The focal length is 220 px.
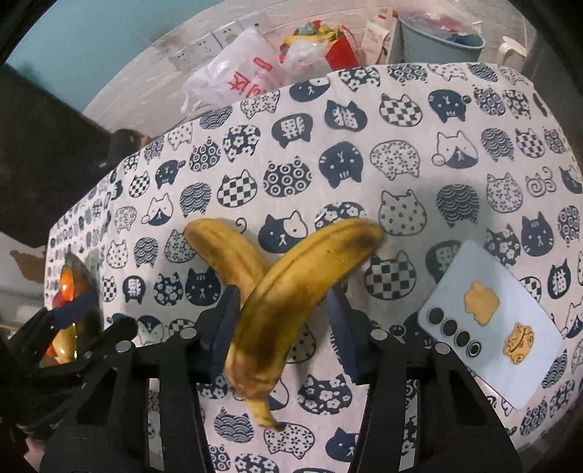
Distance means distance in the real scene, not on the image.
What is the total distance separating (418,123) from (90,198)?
1.622 feet

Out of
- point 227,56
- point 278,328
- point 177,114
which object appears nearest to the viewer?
point 278,328

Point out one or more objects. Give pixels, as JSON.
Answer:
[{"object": "light blue phone", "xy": [488, 328]}]

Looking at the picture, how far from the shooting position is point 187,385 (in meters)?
0.051

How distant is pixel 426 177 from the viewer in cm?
14.5

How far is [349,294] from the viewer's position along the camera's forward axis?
0.149 meters

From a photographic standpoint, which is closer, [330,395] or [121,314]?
[330,395]

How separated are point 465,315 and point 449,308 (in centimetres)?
1.5

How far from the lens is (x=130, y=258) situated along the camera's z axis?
21.9 centimetres

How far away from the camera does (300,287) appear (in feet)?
0.397

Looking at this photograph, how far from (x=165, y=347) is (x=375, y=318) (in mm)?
130

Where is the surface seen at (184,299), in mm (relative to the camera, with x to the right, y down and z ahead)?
(-91, 61, 193)

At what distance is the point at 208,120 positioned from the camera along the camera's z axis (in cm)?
20.8

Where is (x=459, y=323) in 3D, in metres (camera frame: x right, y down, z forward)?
(0.121, 0.060, 0.108)

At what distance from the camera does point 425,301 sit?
0.424 feet

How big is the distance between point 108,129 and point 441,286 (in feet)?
3.920

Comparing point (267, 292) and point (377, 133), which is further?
point (377, 133)

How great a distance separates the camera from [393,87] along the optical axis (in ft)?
0.490
